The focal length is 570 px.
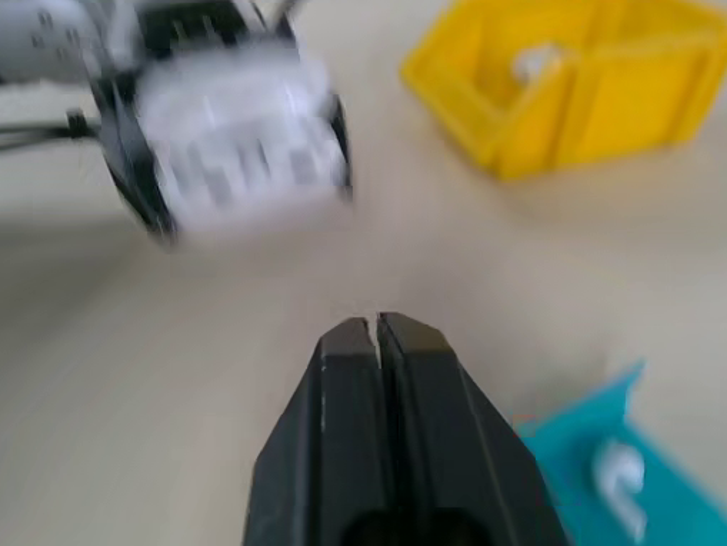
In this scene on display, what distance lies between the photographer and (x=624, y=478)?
8.00 inches

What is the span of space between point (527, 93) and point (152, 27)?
206mm

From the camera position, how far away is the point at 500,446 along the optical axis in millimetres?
64

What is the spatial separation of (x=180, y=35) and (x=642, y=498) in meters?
0.245

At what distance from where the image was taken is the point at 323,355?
0.074 metres

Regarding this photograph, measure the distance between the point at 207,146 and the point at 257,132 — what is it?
15 mm

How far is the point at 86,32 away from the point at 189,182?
15.4 centimetres

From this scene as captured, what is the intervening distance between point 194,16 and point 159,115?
0.074m

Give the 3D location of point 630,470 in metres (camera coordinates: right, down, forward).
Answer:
(0.097, 0.072, 0.203)

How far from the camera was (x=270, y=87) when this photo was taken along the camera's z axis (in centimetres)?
16.4

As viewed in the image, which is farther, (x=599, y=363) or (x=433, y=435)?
(x=599, y=363)

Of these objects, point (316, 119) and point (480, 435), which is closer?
point (480, 435)

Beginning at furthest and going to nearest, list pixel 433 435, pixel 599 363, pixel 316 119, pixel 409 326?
pixel 599 363
pixel 316 119
pixel 409 326
pixel 433 435

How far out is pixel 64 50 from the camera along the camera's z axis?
0.275 meters

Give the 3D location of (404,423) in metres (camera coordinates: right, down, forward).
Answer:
(0.005, 0.018, 0.066)

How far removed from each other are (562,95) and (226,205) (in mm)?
239

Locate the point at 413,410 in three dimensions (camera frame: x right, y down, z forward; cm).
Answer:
(0.6, 1.6, 6.6)

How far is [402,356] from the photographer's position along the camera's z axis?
7.4 cm

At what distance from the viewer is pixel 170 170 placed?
16.5cm

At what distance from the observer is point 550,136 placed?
0.353 m

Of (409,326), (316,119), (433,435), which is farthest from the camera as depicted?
(316,119)

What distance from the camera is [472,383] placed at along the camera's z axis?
7.3 centimetres
